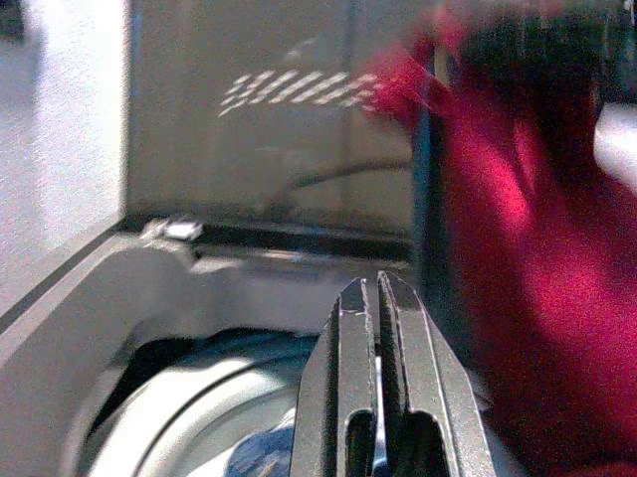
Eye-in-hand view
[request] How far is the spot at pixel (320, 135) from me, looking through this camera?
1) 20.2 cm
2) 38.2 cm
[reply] 2) 38.2 cm
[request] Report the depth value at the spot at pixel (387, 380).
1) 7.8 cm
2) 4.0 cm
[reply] 1) 7.8 cm
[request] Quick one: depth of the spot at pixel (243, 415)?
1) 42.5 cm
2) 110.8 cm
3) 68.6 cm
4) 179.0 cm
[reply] 1) 42.5 cm
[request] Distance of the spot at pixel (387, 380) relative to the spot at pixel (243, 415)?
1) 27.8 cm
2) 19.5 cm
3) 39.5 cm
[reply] 3) 39.5 cm
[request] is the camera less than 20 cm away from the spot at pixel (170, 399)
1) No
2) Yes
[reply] 1) No
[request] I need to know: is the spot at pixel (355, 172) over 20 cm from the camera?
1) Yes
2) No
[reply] 1) Yes
